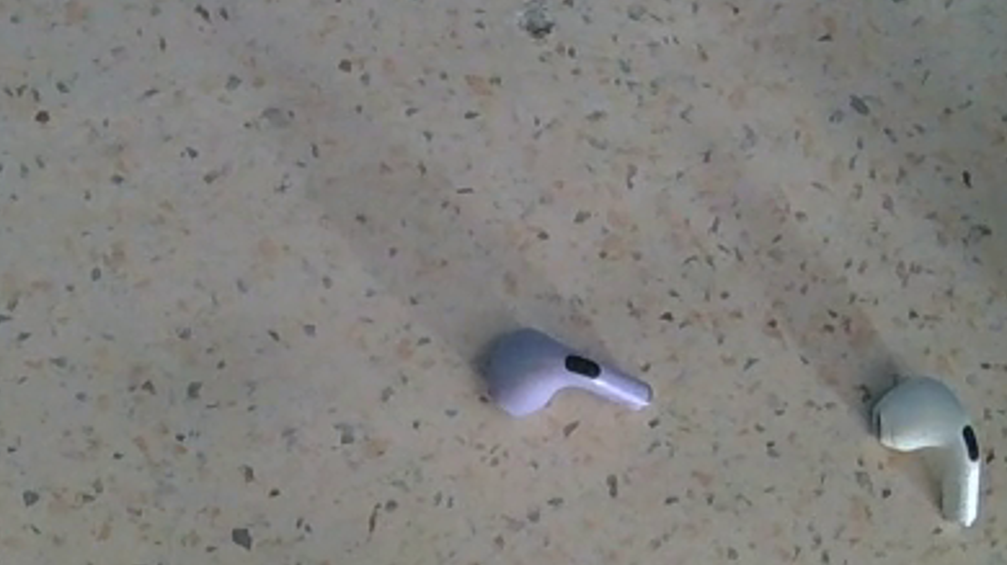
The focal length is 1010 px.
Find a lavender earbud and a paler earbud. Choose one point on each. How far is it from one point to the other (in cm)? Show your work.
Lavender earbud: at (559, 375), depth ~ 18.5 cm
Paler earbud: at (928, 439), depth ~ 20.2 cm
Difference across the image ~ 7.9 cm
Depth difference = 20.2 - 18.5 = 1.7 cm
Total distance = sqrt(difference across the image**2 + depth difference**2) = sqrt(7.9**2 + 1.7**2) = 8.1 cm
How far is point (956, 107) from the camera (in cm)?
21.6
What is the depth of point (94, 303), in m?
0.185
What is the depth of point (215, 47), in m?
0.190
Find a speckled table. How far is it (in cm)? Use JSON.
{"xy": [73, 112], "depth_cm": 18.6}
